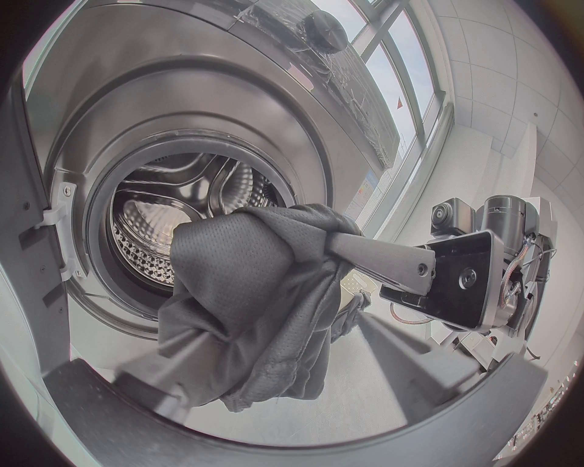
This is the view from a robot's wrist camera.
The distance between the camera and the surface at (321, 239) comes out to 8.3 cm.
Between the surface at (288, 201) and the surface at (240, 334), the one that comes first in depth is the surface at (240, 334).
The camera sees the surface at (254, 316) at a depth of 7.1 cm.
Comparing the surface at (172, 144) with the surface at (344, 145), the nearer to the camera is the surface at (172, 144).
